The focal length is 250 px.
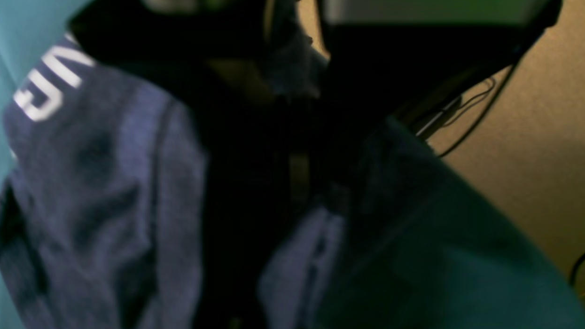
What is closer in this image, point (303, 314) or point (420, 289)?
point (303, 314)

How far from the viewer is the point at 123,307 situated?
115mm

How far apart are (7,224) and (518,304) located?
31.7cm

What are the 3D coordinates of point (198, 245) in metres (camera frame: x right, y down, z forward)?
(-0.043, 0.037, 0.115)

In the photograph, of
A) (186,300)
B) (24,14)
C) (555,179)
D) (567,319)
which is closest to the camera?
(186,300)

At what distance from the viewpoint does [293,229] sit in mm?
126

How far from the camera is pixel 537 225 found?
77.4 centimetres

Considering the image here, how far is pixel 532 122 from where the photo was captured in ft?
2.598

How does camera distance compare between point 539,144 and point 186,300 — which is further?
point 539,144

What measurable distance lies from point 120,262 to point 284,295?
7.8 cm

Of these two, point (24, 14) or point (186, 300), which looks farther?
point (24, 14)

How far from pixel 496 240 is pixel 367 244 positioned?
8.1 centimetres

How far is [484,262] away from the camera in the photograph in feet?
0.502

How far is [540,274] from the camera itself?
0.148 metres

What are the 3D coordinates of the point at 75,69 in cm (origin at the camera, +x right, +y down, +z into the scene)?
(-11.4, -5.0, 13.2)

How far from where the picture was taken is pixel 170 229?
0.117 metres

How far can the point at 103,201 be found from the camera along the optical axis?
121mm

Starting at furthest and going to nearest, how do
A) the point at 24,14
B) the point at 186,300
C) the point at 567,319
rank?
the point at 24,14 > the point at 567,319 > the point at 186,300

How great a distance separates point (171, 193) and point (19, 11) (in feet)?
0.898

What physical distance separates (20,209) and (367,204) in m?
0.215

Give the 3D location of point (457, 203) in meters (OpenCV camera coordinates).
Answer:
(0.103, 0.025, 0.158)

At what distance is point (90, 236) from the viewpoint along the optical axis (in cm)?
12.0

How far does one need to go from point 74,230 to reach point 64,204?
0.013 meters
